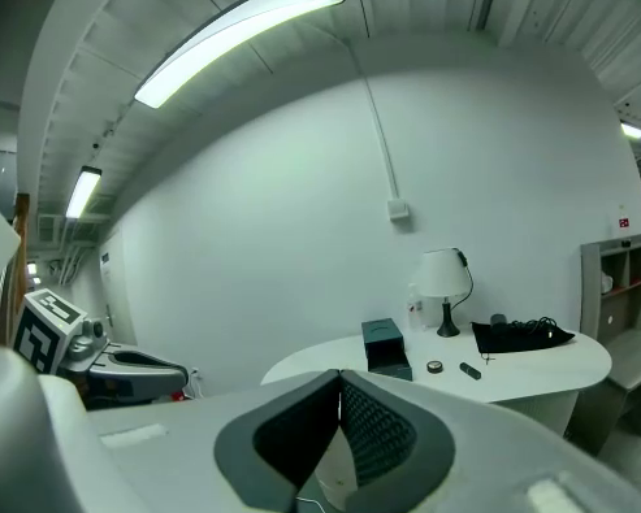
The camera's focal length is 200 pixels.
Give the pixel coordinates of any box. (384, 347)
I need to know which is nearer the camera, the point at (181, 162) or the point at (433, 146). The point at (433, 146) is nearer.
